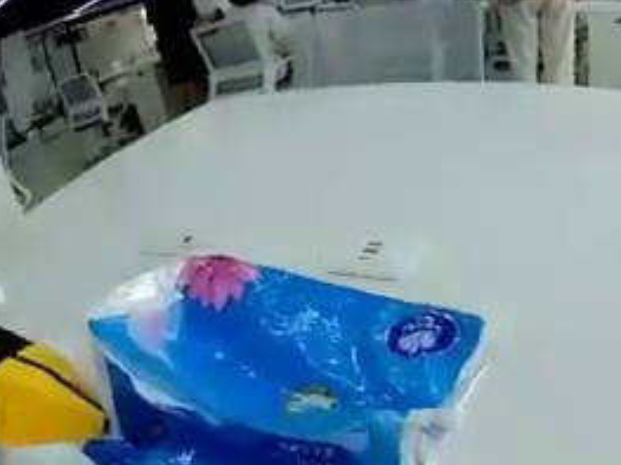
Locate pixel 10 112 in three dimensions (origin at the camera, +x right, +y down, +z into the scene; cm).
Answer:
(-320.5, -140.4, 450.0)

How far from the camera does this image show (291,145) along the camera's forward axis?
0.692 m

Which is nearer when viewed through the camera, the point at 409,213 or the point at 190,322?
the point at 190,322

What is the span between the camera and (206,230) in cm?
50.7

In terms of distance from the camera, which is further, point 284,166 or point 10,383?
point 284,166

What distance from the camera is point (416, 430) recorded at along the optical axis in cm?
12.0

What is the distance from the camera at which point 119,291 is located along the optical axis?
0.194 metres

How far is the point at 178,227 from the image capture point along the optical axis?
1.750ft

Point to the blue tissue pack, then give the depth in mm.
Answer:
(284, 423), 136 mm

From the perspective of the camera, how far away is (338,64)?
1.090 meters

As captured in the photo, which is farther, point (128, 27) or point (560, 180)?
point (128, 27)

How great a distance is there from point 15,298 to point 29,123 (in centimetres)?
514.7

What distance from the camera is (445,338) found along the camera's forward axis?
0.473 feet

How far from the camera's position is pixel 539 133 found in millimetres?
562

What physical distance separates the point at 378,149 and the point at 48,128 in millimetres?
5162

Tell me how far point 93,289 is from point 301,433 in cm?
39.7

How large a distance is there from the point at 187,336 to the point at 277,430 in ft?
0.201

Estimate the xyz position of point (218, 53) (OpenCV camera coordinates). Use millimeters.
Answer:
(-607, -1150, 2997)
